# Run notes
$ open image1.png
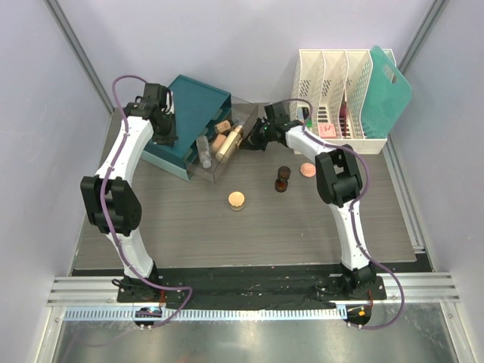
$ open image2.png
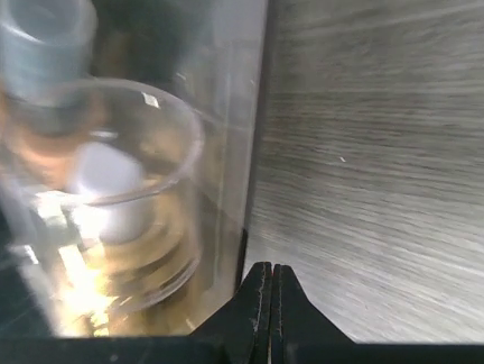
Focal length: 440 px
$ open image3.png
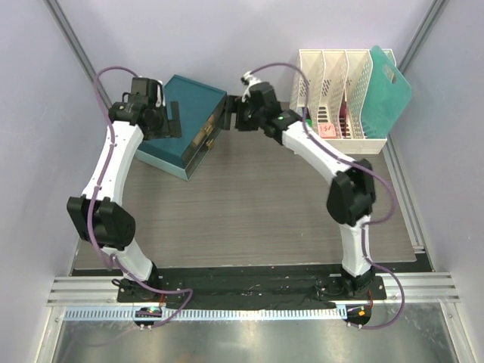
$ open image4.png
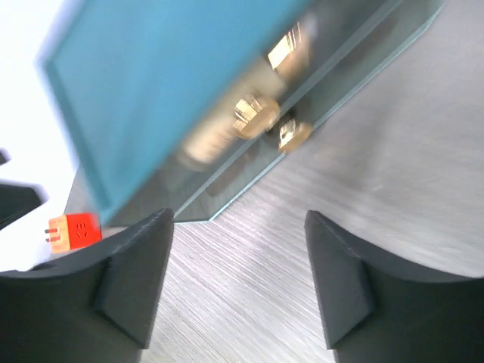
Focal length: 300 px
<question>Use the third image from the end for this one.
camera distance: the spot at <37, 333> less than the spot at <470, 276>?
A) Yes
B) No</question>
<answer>B</answer>
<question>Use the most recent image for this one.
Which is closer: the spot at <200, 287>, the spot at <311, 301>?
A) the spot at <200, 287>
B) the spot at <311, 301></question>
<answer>B</answer>
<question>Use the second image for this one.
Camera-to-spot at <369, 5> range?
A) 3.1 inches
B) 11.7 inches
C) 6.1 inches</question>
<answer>C</answer>
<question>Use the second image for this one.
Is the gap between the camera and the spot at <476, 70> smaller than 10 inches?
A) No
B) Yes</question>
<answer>B</answer>
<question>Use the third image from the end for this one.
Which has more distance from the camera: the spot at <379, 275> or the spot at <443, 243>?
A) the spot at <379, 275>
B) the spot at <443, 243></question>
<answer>A</answer>
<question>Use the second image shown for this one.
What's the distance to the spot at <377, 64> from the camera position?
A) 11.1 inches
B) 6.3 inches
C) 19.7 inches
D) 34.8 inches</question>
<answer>B</answer>
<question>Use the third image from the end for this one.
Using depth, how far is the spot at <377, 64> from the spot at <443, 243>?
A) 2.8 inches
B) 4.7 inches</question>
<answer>A</answer>
